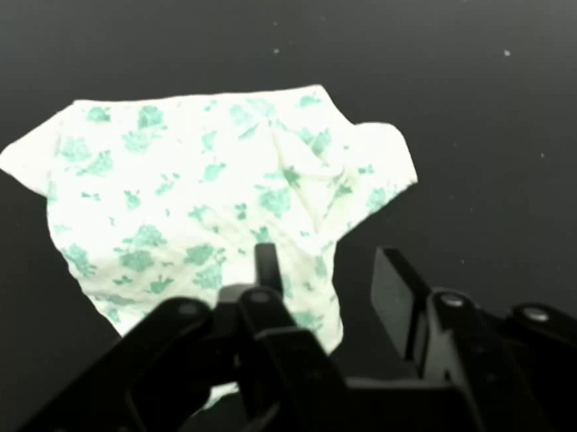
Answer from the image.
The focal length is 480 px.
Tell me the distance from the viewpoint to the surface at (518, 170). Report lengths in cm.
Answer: 28.7cm.
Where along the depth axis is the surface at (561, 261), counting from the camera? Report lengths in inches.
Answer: 12.0in.
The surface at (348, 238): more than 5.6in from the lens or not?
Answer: Yes.
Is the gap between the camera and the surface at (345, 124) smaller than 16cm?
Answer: No.
